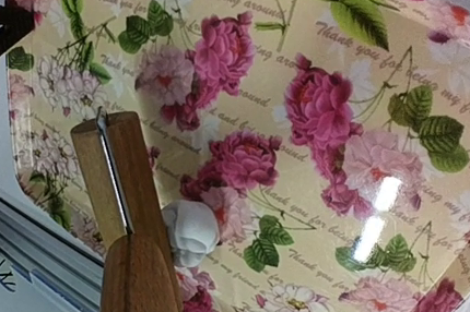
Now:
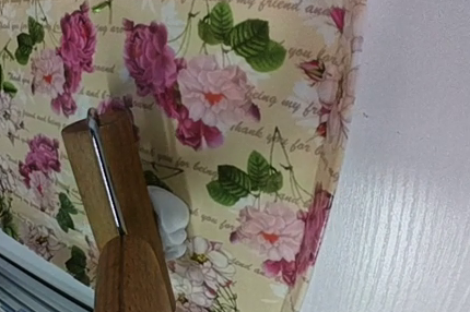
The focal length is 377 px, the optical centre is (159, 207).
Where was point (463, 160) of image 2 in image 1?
out of view
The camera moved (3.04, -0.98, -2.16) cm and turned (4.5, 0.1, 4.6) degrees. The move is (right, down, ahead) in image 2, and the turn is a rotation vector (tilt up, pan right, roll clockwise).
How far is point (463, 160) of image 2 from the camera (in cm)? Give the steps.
In image 1: out of view, so can't triangulate
Depth ~ 10.0 cm
